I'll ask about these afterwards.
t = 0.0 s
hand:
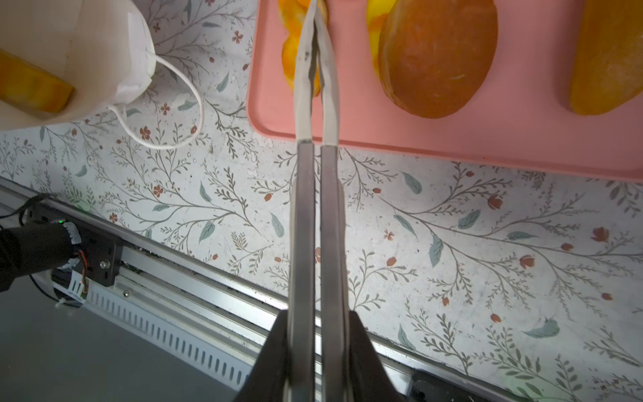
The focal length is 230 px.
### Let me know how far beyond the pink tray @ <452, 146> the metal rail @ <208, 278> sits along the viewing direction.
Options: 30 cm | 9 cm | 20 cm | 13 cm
9 cm

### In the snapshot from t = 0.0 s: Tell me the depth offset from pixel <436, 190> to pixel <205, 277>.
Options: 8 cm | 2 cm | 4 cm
8 cm

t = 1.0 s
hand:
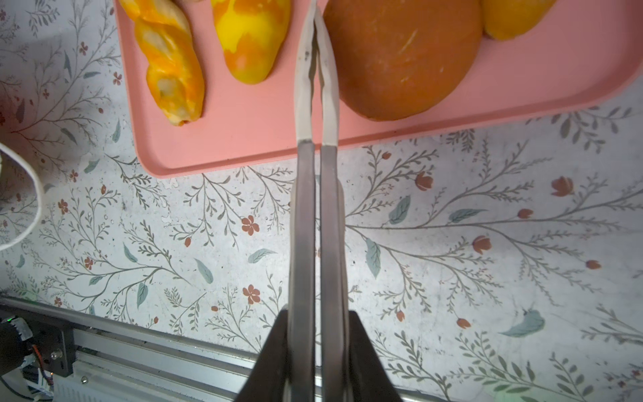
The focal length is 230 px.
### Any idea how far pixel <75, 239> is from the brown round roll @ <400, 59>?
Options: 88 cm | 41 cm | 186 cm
41 cm

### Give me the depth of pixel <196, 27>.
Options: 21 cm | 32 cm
21 cm

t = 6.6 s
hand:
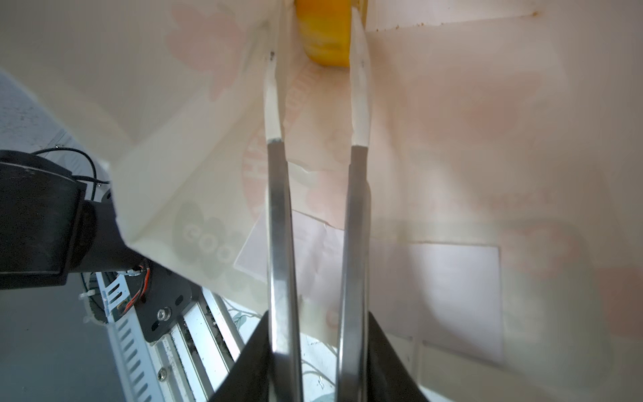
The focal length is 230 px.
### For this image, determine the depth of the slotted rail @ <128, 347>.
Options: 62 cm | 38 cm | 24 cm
24 cm

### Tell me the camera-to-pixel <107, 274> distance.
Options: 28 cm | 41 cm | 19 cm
28 cm

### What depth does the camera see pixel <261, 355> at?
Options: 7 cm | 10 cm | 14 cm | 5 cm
7 cm

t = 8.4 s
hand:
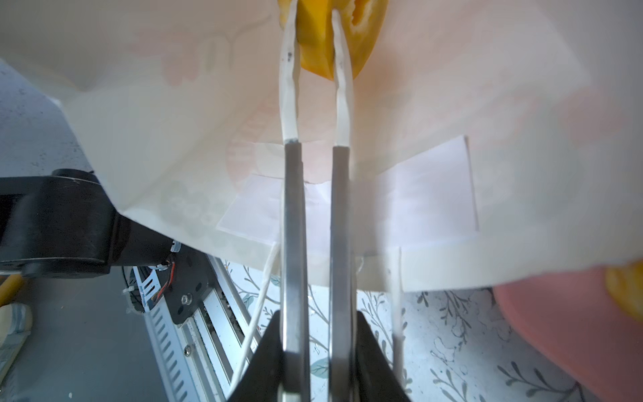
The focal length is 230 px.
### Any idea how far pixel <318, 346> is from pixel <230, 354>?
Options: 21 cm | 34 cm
21 cm

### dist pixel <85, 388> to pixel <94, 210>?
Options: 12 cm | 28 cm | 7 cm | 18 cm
28 cm

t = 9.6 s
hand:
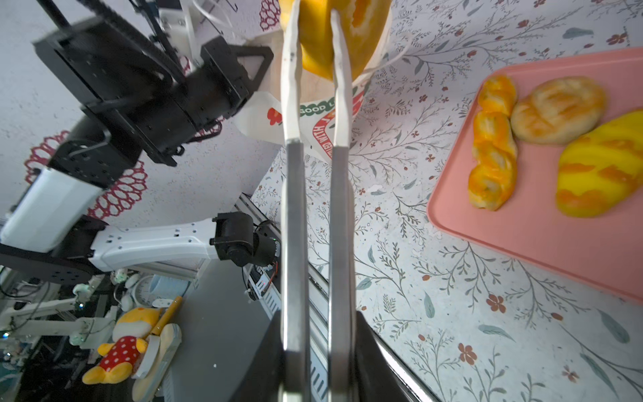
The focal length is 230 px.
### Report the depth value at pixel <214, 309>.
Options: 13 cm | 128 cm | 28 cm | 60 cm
60 cm

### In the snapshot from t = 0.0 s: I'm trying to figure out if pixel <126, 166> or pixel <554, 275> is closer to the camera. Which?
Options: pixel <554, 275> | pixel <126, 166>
pixel <554, 275>

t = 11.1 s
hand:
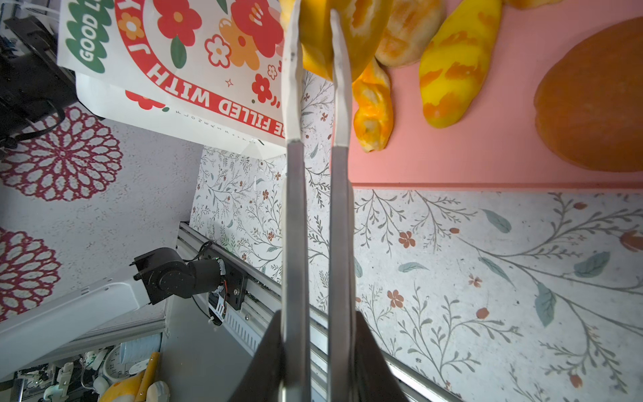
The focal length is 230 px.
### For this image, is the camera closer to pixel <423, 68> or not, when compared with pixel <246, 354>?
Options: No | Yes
Yes

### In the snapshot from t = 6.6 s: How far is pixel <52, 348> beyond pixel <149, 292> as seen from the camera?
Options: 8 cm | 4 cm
4 cm

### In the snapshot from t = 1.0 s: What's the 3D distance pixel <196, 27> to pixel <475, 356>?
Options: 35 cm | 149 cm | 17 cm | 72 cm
35 cm

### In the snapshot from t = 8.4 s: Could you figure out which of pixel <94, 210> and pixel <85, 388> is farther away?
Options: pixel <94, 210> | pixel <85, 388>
pixel <85, 388>

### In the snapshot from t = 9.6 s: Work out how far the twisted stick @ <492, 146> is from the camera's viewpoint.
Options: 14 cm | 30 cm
30 cm

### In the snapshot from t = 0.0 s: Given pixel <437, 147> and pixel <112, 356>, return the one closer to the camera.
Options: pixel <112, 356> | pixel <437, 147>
pixel <437, 147>

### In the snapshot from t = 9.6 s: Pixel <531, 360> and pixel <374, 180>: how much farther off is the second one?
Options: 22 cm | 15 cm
22 cm

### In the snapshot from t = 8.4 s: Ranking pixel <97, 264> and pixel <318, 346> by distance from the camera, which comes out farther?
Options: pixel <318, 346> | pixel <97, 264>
pixel <97, 264>

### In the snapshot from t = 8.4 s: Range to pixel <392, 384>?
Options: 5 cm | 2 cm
5 cm

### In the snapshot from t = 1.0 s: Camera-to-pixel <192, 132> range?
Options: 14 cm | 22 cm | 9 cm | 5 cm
22 cm

